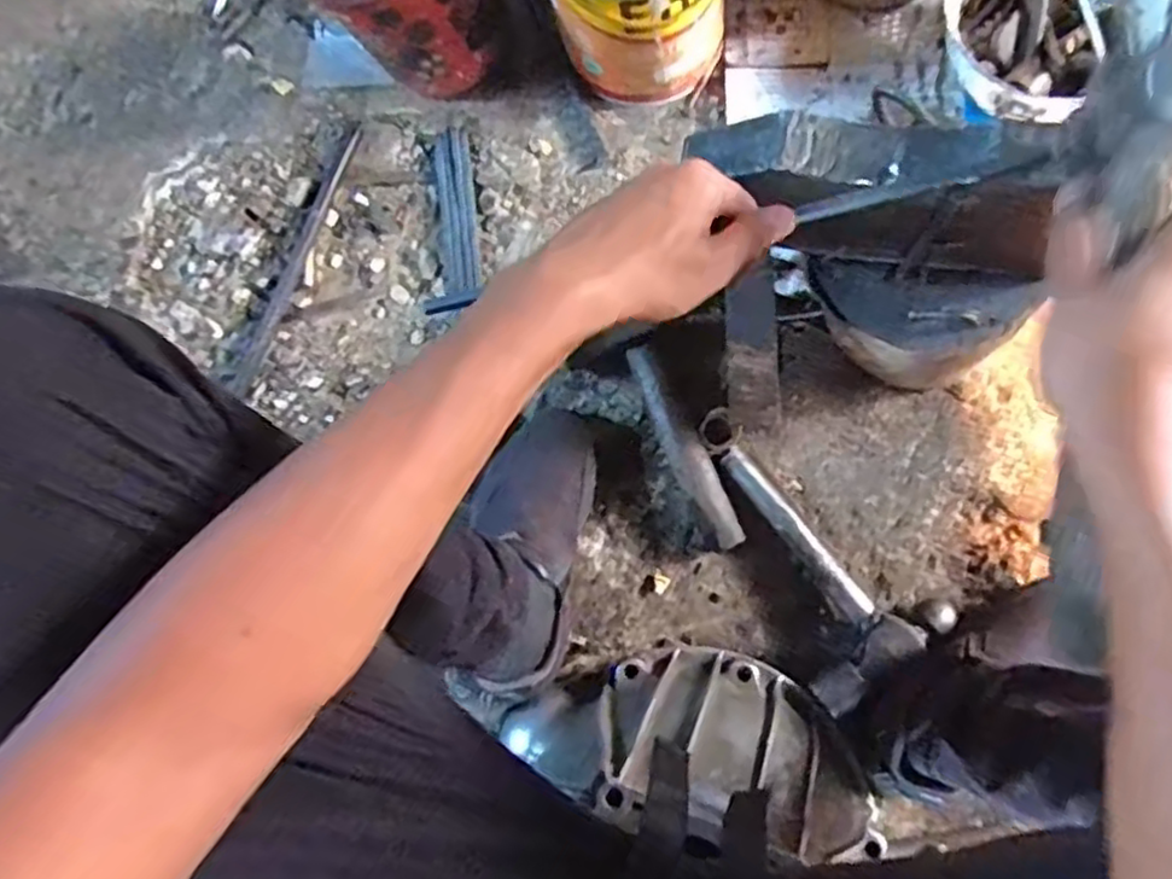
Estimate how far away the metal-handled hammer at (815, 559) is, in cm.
70.3
